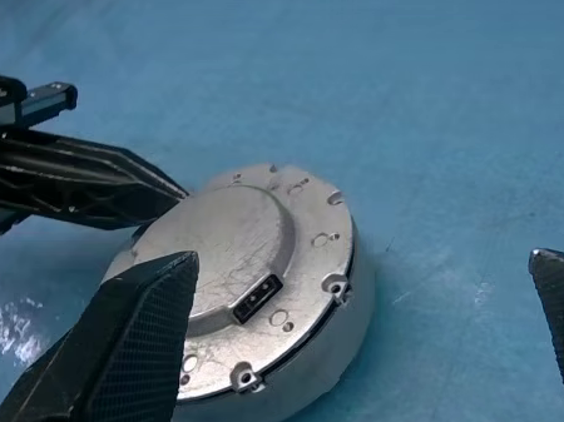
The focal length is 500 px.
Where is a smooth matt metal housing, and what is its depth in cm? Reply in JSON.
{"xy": [302, 373], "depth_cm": 14.0}
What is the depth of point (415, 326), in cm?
17.1
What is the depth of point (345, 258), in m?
0.150
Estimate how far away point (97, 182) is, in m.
0.177
